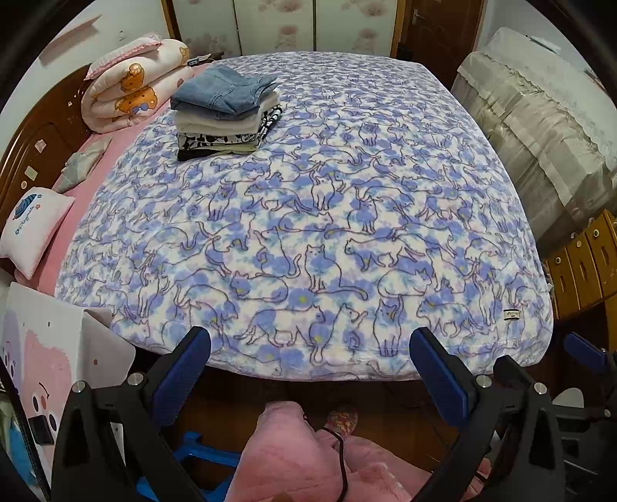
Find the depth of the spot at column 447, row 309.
I'd say 40.6 cm.
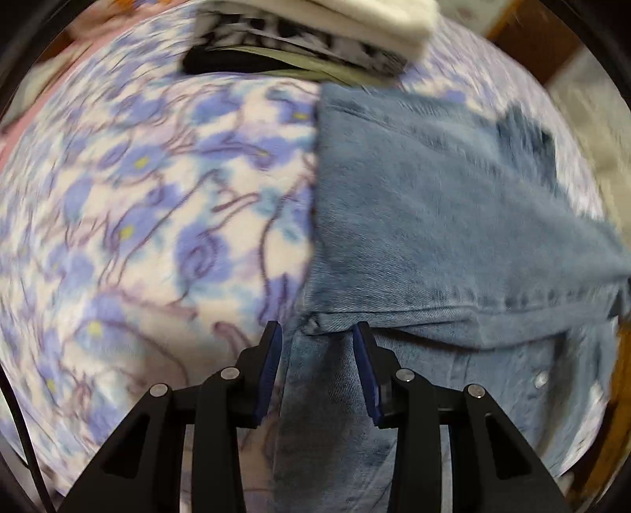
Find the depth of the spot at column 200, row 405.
I'd say 6.1 cm.
